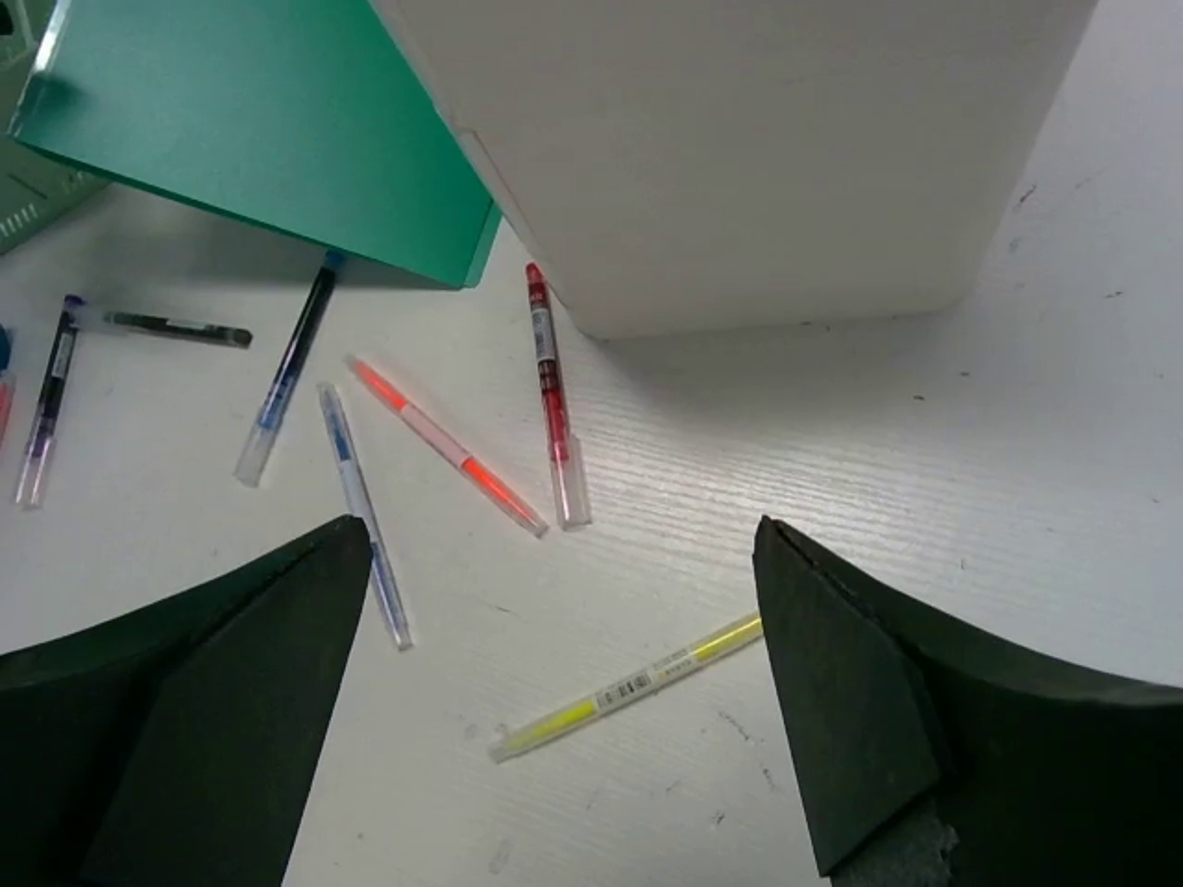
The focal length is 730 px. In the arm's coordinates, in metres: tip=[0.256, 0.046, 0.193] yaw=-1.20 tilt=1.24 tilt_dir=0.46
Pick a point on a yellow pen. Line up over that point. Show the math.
Yellow pen: at (745, 629)
Going straight down, the gripper lands at: (685, 627)
Offset right in the picture: about 0.026 m
Offset up in the picture: about -0.003 m
Picture right, in the arm's axes = (cos(yaw), sin(yaw)) = (cos(-1.20), sin(-1.20)) = (0.362, -0.932)
Picture up, in the arm's axes = (-sin(yaw), cos(yaw)) = (0.932, 0.362)
Move = offset right * picture right + offset up * picture up = 0.026 * (0.362, -0.932) + (-0.003) * (0.932, 0.362) = (0.007, -0.025) m
Target = tip + move = (0.256, 0.046) + (0.007, -0.025) = (0.263, 0.021) m
Distance to move = sqrt(0.007^2 + (-0.025)^2) = 0.026 m
Lined up already (within 0.02 m)? 0.026 >= 0.02, so no
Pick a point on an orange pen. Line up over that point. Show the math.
Orange pen: at (440, 442)
Going straight down, the gripper lands at: (685, 627)
Offset right in the picture: about -0.120 m
Offset up in the picture: about 0.093 m
Picture right, in the arm's axes = (cos(yaw), sin(yaw)) = (cos(-1.20), sin(-1.20)) = (0.362, -0.932)
Picture up, in the arm's axes = (-sin(yaw), cos(yaw)) = (0.932, 0.362)
Move = offset right * picture right + offset up * picture up = -0.120 * (0.362, -0.932) + 0.093 * (0.932, 0.362) = (0.043, 0.146) m
Target = tip + move = (0.256, 0.046) + (0.043, 0.146) = (0.299, 0.192) m
Distance to move = sqrt(0.043^2 + 0.146^2) = 0.152 m
Lined up already (within 0.02 m)? 0.152 >= 0.02, so no
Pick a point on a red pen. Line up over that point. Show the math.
Red pen: at (568, 479)
Going straight down, the gripper lands at: (685, 627)
Offset right in the picture: about -0.053 m
Offset up in the picture: about 0.069 m
Picture right, in the arm's axes = (cos(yaw), sin(yaw)) = (cos(-1.20), sin(-1.20)) = (0.362, -0.932)
Picture up, in the arm's axes = (-sin(yaw), cos(yaw)) = (0.932, 0.362)
Move = offset right * picture right + offset up * picture up = -0.053 * (0.362, -0.932) + 0.069 * (0.932, 0.362) = (0.045, 0.074) m
Target = tip + move = (0.256, 0.046) + (0.045, 0.074) = (0.301, 0.120) m
Distance to move = sqrt(0.045^2 + 0.074^2) = 0.087 m
Lined up already (within 0.02 m)? 0.087 >= 0.02, so no
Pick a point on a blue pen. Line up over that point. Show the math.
Blue pen: at (342, 453)
Going straight down, the gripper lands at: (685, 627)
Offset right in the picture: about -0.178 m
Offset up in the picture: about 0.093 m
Picture right, in the arm's axes = (cos(yaw), sin(yaw)) = (cos(-1.20), sin(-1.20)) = (0.362, -0.932)
Picture up, in the arm's axes = (-sin(yaw), cos(yaw)) = (0.932, 0.362)
Move = offset right * picture right + offset up * picture up = -0.178 * (0.362, -0.932) + 0.093 * (0.932, 0.362) = (0.022, 0.200) m
Target = tip + move = (0.256, 0.046) + (0.022, 0.200) = (0.278, 0.246) m
Distance to move = sqrt(0.022^2 + 0.200^2) = 0.201 m
Lined up already (within 0.02 m)? 0.201 >= 0.02, so no
